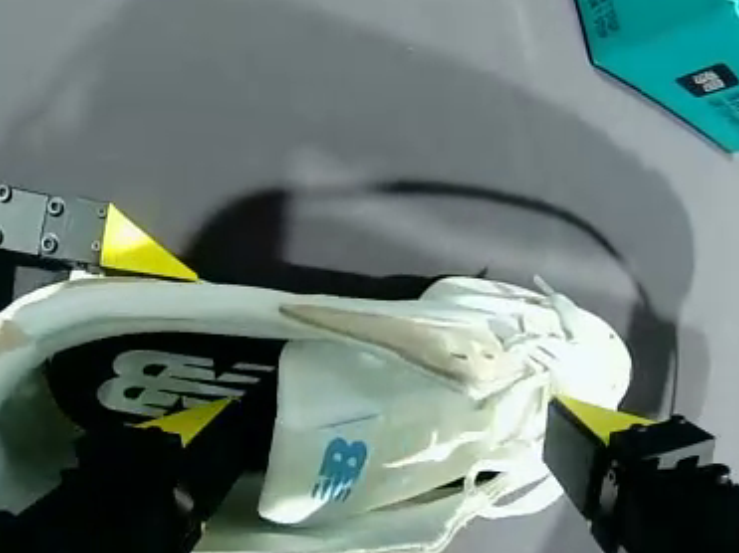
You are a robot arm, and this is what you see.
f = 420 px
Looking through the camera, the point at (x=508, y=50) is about 24.6cm away.
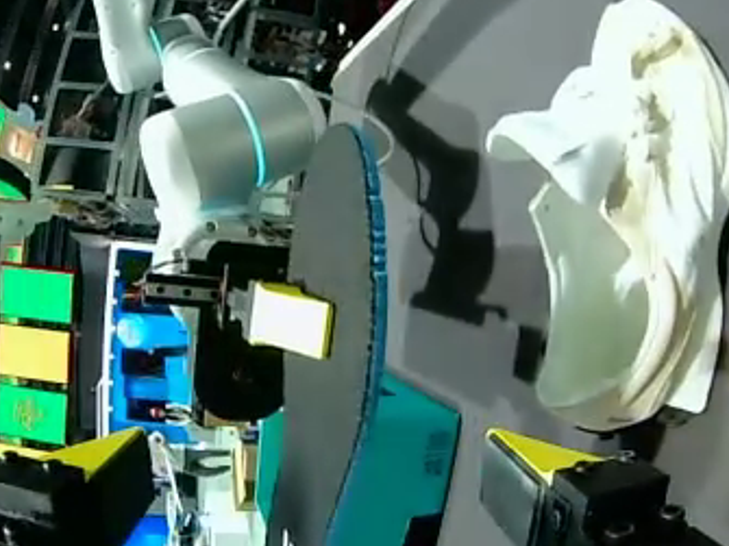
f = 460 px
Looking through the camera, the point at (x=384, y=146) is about 74.1cm away.
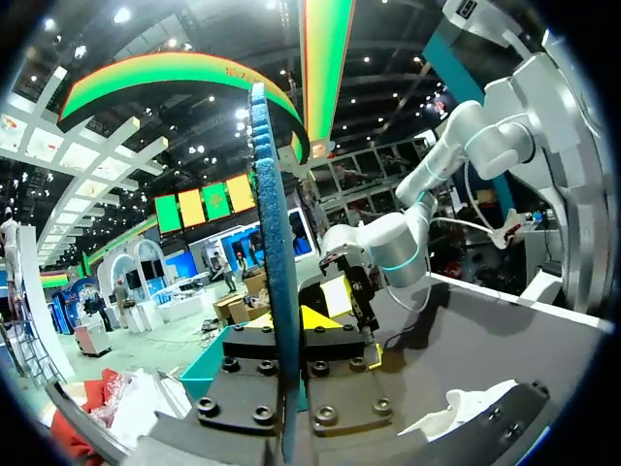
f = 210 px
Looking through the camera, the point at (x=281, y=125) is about 613.5cm away.
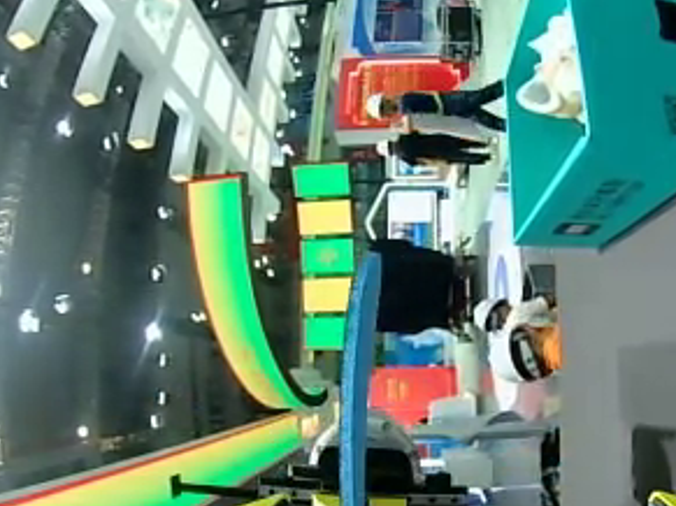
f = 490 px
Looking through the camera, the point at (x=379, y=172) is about 850.0cm away.
